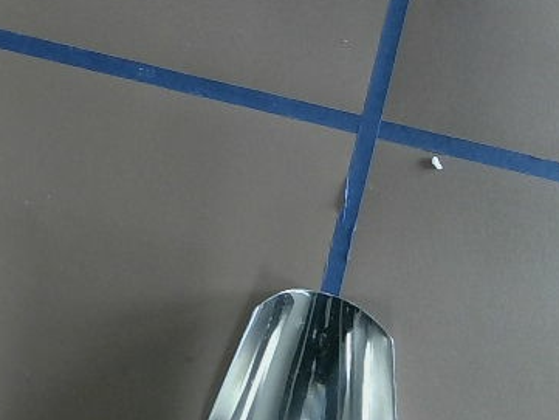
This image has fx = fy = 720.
The point at x=488, y=48 closer than 7 inches to the lens?
no
At what distance from the camera does the point at x=493, y=355 appear?
approximately 15 inches
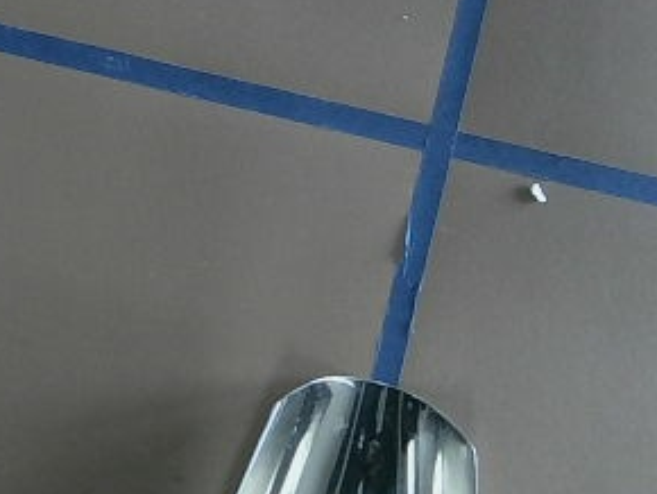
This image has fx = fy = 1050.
The point at x=261, y=245 closer than 6 inches to the lens?
no
At what distance from the camera does the point at x=506, y=438 appear?
approximately 15 inches
